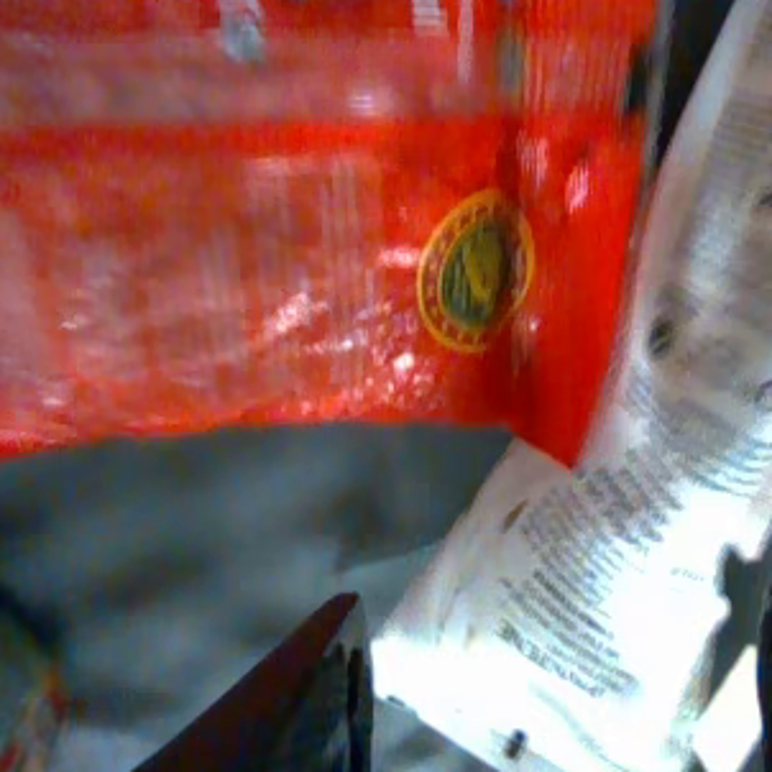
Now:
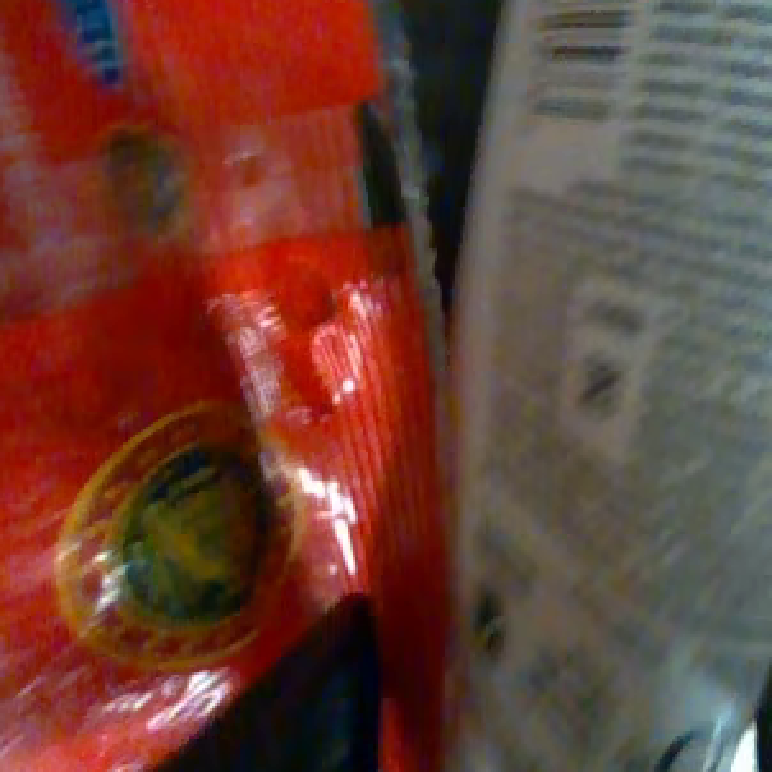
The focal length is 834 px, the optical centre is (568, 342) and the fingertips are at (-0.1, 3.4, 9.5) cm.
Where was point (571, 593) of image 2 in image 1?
[725, 309]
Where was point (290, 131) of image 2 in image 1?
[593, 47]
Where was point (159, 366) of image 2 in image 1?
[488, 166]
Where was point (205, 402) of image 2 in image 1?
[504, 200]
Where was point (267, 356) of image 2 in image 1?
[543, 175]
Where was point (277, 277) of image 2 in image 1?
[562, 130]
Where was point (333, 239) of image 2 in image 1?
[599, 114]
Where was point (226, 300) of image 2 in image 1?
[530, 137]
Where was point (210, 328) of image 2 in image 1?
[517, 152]
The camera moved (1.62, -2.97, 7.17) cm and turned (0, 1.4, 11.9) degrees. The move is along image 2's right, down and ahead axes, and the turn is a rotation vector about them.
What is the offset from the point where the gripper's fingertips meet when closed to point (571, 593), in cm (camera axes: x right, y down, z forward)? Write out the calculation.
Match in image 1: (725, 309)
Lens distortion: small
Corrected for the turn = (725, 309) rotated by (0, -1.4, -11.9) degrees = (694, 280)
Parallax in y = 280 - 593 = -313 px
Pixels from centre = 280 - 342 = -62 px
Depth = (focal length * move down - pixels from centre * move ahead) / parallax = (834 * (-2.97) - (-62) * 7.17) / (-313) = (-2476.98 - (-444.54)) / (-313) = -2032.44 / (-313) = 6.5 cm
Right of the camera = (x - centre x) * depth / focal length = (571 - 568) * 6.5 / 834 = 0.0 cm
Down from the camera = (y - centre y) * depth / focal length = (593 - 342) * 6.5 / 834 = 2.0 cm
From the fingertips = (right, down, depth) - fingertips = (0.0, 2.0, 6.5) - (-0.1, 3.4, 9.5) = (0.1, -1.4, -3.0) cm
Between the fingers? no
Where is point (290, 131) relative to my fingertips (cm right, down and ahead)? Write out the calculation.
Match in image 1: (593, 47)
Lens distortion: small
Corrected for the turn = (593, 47) rotated by (0, -1.4, -11.9) degrees = (511, 50)
Parallax in x = 511 - 290 = 221 px
Pixels from centre = 511 - 568 = -57 px
Depth = (focal length * move right - pixels from centre * move ahead) / parallax = (834 * 1.62 - (-57) * 7.17) / 221 = (1351.08 - (-408.69)) / 221 = 1759.77 / 221 = 8.0 cm
Right of the camera = (x - centre x) * depth / focal length = (290 - 568) * 8.0 / 834 = -2.7 cm
Down from the camera = (y - centre y) * depth / focal length = (131 - 342) * 8.0 / 834 = -2.0 cm
From the fingertips = (right, down, depth) - fingertips = (-2.7, -2.0, 8.0) - (-0.1, 3.4, 9.5) = (-2.6, -5.4, -1.5) cm
Between the fingers? no
